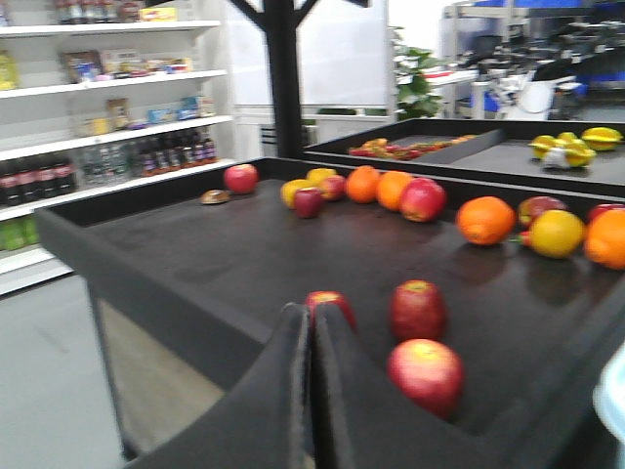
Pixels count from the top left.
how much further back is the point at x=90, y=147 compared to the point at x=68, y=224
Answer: about 6.2 ft
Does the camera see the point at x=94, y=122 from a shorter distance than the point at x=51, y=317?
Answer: no
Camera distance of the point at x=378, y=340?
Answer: about 2.1 ft
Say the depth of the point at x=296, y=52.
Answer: about 5.0 ft
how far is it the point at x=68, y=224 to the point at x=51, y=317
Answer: about 4.8 ft
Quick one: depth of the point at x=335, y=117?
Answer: about 7.5 ft
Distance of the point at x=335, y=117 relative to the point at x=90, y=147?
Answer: about 5.1 ft
